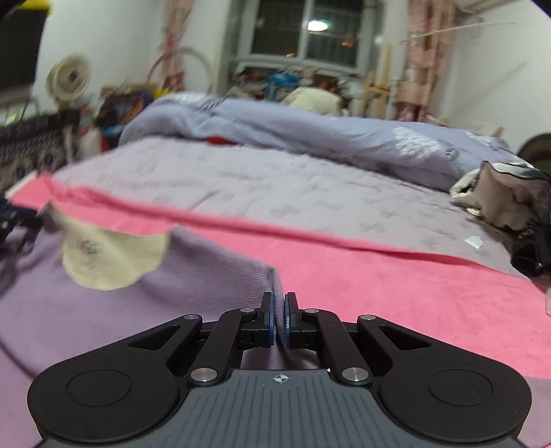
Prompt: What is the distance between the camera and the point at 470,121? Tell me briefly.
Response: The depth is 59.6 inches.

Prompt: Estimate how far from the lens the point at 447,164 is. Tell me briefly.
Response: That's 29.7 inches.

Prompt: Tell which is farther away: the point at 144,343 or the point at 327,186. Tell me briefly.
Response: I'd go with the point at 327,186.

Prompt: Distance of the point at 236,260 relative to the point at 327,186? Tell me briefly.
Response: Around 18.9 inches.

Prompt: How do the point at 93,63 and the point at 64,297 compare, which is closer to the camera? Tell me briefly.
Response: The point at 64,297 is in front.

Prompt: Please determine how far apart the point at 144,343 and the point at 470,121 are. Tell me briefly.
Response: Close to 92.7 inches.

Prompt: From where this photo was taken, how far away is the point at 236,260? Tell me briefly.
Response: I'd estimate 6.5 inches.

